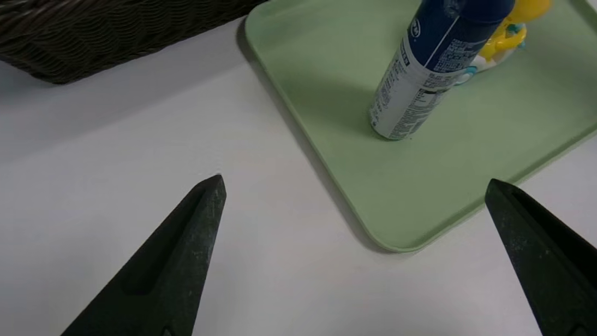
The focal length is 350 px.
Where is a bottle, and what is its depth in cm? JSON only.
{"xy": [452, 26], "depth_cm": 19.5}
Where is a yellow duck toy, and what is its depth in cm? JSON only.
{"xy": [508, 37], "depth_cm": 31.2}
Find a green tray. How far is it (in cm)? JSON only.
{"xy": [511, 119], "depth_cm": 35.0}
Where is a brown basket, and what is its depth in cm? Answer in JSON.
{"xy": [64, 39], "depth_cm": 23.7}
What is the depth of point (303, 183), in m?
0.298
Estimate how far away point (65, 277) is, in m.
0.249
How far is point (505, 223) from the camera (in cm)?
11.1
